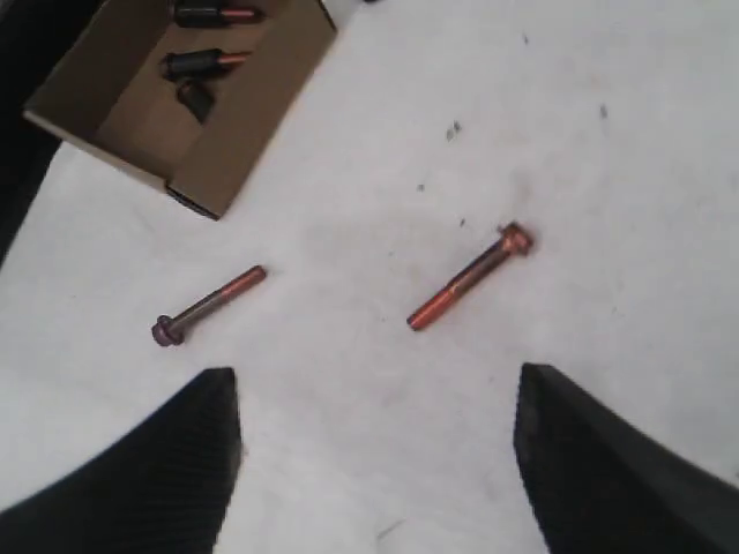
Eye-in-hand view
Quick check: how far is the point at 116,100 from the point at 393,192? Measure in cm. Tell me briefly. Straight line: 23.3 centimeters.
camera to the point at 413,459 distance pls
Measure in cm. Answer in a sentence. That's 26.8 centimeters.
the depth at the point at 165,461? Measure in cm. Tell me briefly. Roughly 8.2 centimeters.
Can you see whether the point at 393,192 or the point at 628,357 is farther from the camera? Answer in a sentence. It's the point at 393,192.
